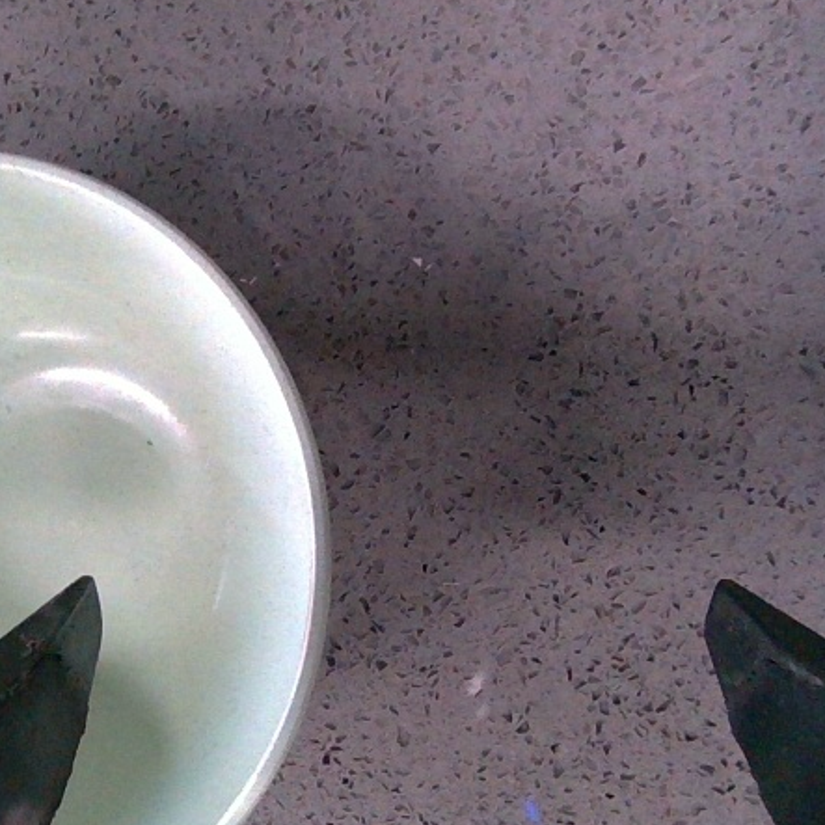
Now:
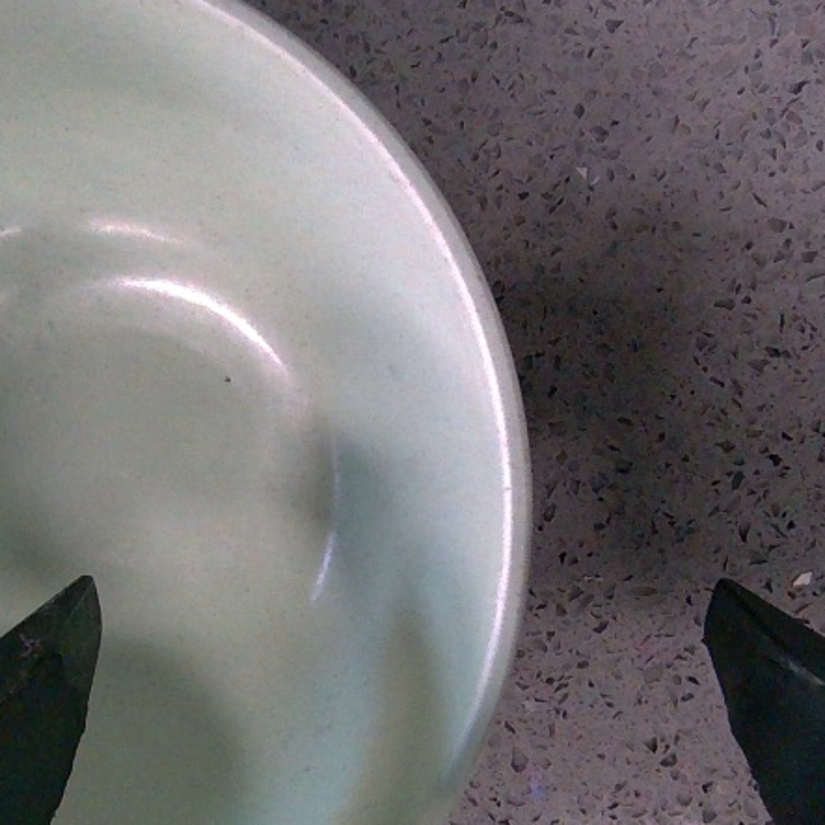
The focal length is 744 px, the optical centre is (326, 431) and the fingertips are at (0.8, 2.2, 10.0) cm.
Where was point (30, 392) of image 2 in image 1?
out of view
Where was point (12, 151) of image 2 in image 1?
out of view
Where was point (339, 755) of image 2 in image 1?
[239, 733]
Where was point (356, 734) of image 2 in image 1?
[252, 715]
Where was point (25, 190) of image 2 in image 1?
out of view
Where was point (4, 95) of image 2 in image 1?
out of view
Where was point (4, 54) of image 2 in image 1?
out of view
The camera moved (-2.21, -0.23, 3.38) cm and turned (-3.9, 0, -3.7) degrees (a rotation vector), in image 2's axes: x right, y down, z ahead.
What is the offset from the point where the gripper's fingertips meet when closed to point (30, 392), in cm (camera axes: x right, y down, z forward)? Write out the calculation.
Same point in image 1: out of view, so can't triangulate
Depth ≈ 14.3 cm
Right of the camera = (x - centre x) × depth / focal length = (30 - 326) × 14.3 / 744 = -5.7 cm
Down from the camera = (y - centre y) × depth / focal length = (392 - 431) × 14.3 / 744 = -0.7 cm
From the fingertips = (right, down, depth) - fingertips = (-5.7, -0.7, 14.3) - (0.8, 2.2, 10.0) = (-6.5, -2.9, 4.3) cm
If I closed now, would that point be between the fingertips? no
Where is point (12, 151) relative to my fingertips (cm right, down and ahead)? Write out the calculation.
Same point in image 1: out of view, so can't triangulate
Depth ≈ 11.3 cm
Right of the camera = (x - centre x) × depth / focal length = (12 - 326) × 11.3 / 744 = -4.8 cm
Down from the camera = (y - centre y) × depth / focal length = (151 - 431) × 11.3 / 744 = -4.3 cm
From the fingertips = (right, down, depth) - fingertips = (-4.8, -4.3, 11.3) - (0.8, 2.2, 10.0) = (-5.6, -6.5, 1.3) cm
If I closed now, would that point be between the fingertips? no
